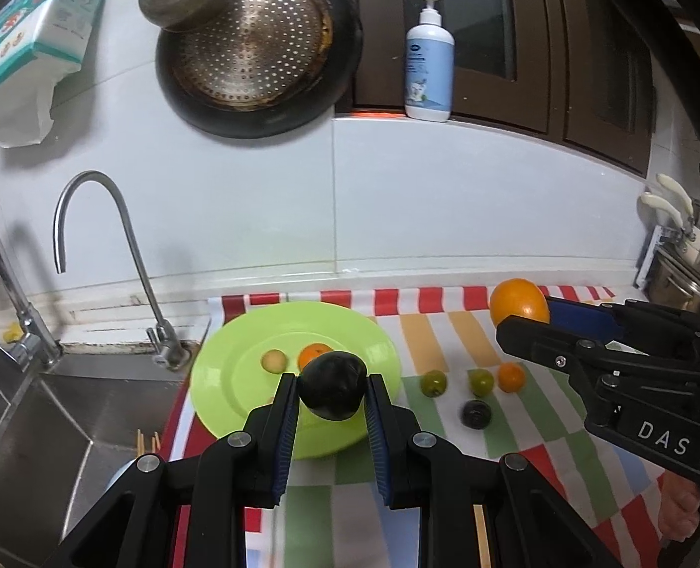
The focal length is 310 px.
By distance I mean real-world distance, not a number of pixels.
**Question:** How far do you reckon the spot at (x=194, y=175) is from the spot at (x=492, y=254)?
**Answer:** ~42.6 cm

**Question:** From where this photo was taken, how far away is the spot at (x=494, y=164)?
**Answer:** ~35.6 cm

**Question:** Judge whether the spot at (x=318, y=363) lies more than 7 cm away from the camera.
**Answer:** Yes

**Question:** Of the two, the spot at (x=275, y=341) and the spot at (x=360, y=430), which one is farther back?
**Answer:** The spot at (x=275, y=341)

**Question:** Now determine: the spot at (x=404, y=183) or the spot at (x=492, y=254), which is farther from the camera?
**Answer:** The spot at (x=492, y=254)

